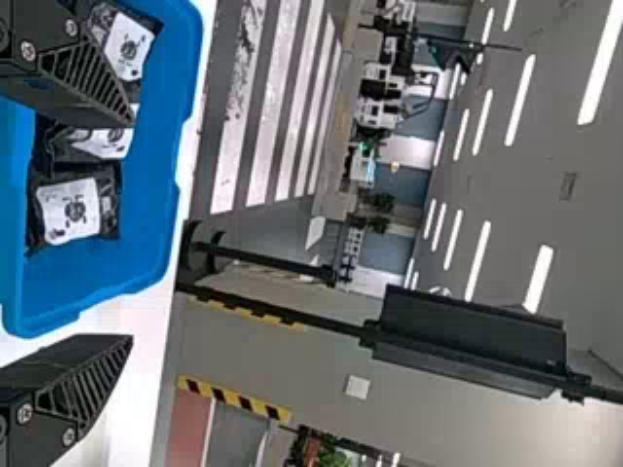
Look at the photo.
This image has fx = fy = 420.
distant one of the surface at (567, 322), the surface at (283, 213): surface at (283, 213)
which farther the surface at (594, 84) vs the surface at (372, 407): surface at (594, 84)
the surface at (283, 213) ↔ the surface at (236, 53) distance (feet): 8.1
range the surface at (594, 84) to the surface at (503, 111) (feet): 11.1
